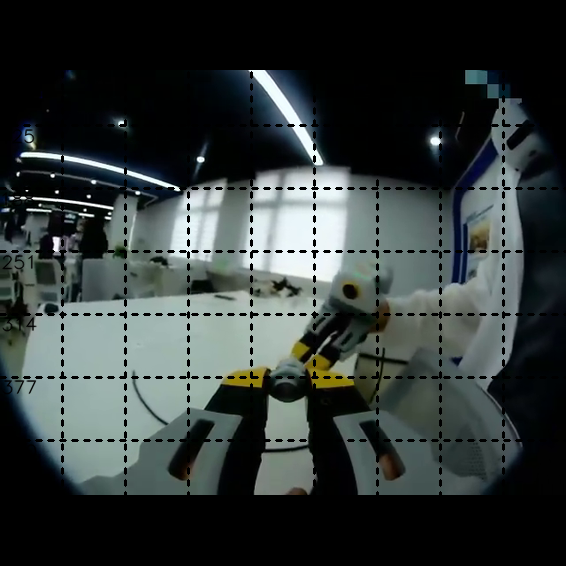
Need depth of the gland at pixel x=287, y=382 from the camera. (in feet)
0.3 feet

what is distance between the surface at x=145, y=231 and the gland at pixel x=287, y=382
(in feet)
19.8 feet

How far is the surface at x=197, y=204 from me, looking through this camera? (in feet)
11.0 feet

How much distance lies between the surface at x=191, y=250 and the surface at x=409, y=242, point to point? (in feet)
12.4 feet

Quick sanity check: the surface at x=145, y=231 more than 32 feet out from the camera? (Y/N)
N

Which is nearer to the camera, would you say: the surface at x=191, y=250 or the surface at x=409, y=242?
the surface at x=409, y=242

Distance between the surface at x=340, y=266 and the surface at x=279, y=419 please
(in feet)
7.5 feet

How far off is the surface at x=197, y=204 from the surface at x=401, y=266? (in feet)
12.6 feet

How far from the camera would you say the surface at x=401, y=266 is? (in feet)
6.9 feet

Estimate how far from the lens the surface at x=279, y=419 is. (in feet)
1.1 feet

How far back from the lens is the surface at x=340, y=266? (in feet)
8.0 feet

